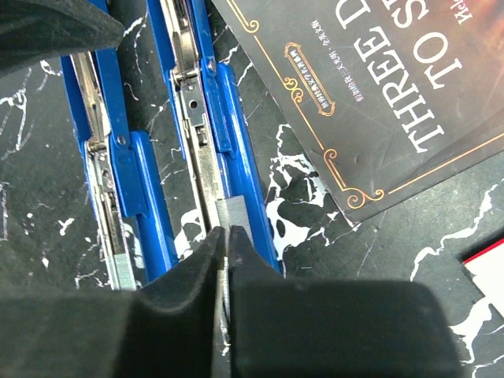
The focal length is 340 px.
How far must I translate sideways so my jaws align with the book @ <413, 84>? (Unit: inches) 3.3in right
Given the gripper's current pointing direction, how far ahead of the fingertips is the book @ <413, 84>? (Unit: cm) 5.0cm
